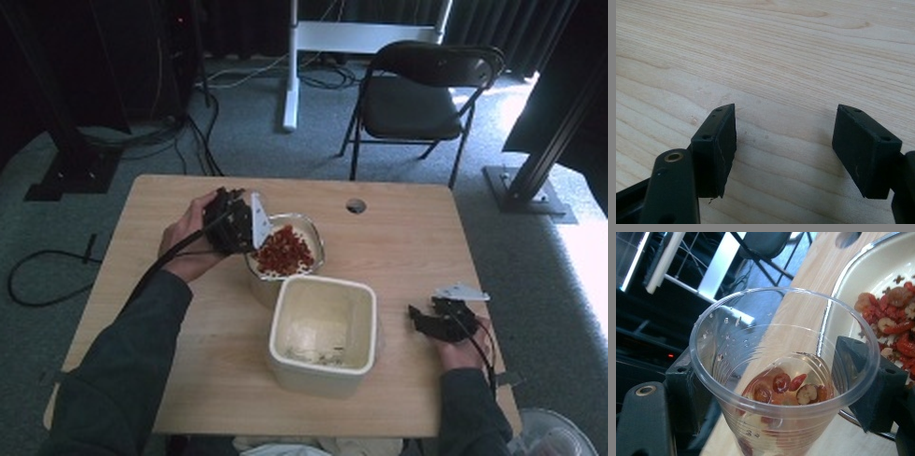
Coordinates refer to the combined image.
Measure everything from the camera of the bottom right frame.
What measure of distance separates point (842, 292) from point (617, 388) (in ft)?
4.458

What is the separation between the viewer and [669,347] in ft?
4.388

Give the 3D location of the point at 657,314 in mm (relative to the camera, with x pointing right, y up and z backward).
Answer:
(-1015, 277, -1859)

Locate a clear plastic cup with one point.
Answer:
(783, 372)

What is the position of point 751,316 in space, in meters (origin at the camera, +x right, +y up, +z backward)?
(-0.008, 0.016, -0.118)

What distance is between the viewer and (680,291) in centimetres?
190.4

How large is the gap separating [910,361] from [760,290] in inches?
4.14

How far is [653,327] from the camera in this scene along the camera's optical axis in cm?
187.2

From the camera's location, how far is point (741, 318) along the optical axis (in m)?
0.114

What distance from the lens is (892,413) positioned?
76 millimetres

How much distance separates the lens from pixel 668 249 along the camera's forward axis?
3.924 ft

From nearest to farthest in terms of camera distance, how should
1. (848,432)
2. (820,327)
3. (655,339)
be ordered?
(820,327) < (848,432) < (655,339)

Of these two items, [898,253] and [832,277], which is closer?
[898,253]

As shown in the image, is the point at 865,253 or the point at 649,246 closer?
the point at 865,253

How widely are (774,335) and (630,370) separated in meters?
1.286

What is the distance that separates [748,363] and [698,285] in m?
1.917

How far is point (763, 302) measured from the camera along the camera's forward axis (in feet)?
0.379

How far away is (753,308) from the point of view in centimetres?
11.5
